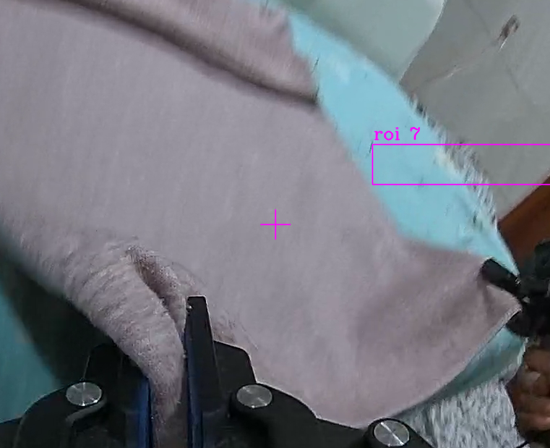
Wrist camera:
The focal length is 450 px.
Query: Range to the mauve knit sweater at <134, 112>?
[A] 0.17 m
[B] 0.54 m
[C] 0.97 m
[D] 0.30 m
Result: [D]
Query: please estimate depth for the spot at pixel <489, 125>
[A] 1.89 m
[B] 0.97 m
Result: [A]
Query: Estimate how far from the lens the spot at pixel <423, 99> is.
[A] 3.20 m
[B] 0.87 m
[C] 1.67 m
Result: [C]
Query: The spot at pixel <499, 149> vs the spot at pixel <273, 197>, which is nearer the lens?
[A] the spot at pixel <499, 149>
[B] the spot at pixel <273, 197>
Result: [B]
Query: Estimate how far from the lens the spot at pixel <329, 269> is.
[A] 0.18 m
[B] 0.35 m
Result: [B]
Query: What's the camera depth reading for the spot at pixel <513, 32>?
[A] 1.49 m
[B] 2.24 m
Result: [A]
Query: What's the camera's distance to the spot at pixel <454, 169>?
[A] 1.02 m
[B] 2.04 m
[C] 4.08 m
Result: [A]
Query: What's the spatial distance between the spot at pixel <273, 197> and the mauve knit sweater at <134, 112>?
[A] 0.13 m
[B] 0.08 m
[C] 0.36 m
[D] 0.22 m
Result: [A]
